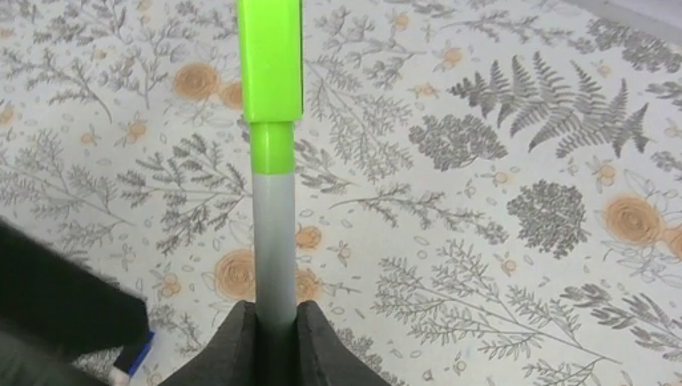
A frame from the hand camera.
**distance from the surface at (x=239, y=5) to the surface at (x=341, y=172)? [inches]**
The distance is about 13.6 inches.

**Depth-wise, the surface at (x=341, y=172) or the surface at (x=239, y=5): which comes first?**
Going with the surface at (x=239, y=5).

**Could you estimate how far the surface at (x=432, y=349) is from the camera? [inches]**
Approximately 15.3 inches.

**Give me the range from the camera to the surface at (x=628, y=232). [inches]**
Looks like 17.3 inches.

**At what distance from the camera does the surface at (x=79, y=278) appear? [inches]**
Its depth is about 6.0 inches.

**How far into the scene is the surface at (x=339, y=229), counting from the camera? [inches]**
Close to 16.9 inches.

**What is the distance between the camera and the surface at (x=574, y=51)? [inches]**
It's roughly 20.5 inches from the lens.

